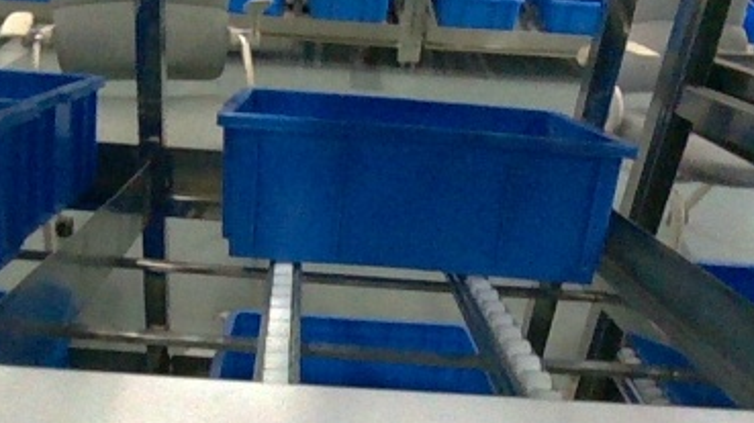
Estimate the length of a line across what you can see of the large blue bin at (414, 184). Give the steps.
Actual size: about 43.5 cm
Edges: (223, 170), (612, 200)
Apparent size = sqrt((612 - 223)^2 + (200 - 170)^2) = 390 px
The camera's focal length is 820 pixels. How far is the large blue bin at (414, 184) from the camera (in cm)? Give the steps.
Distance = focal length * actual size / apparent size = 820 * 43.5 / 390 = 91.5 cm
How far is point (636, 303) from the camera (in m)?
0.948
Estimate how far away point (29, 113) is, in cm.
85.8
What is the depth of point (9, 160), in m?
0.833
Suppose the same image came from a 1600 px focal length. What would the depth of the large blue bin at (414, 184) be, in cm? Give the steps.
Distance = focal length * actual size / apparent size = 1600 * 43.5 / 390 = 178.5 cm
